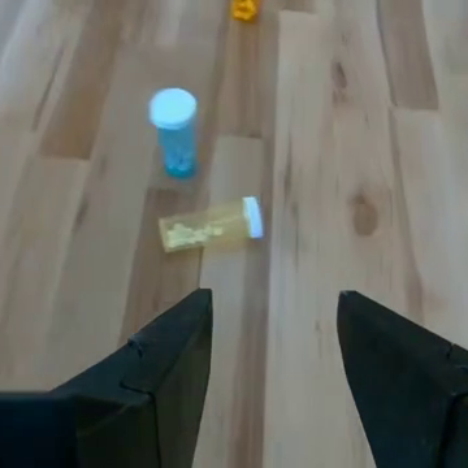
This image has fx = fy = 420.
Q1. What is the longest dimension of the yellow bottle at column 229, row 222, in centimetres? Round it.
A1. I make the yellow bottle at column 229, row 222 about 7 centimetres.

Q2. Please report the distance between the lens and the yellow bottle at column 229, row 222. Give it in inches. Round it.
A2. Roughly 11 inches from the viewpoint.

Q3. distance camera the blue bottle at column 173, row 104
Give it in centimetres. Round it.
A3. Approximately 25 centimetres.

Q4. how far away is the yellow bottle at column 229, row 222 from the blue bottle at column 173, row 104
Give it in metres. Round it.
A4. Somewhere around 0.08 metres.

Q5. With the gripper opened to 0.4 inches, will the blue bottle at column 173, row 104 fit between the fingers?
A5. No

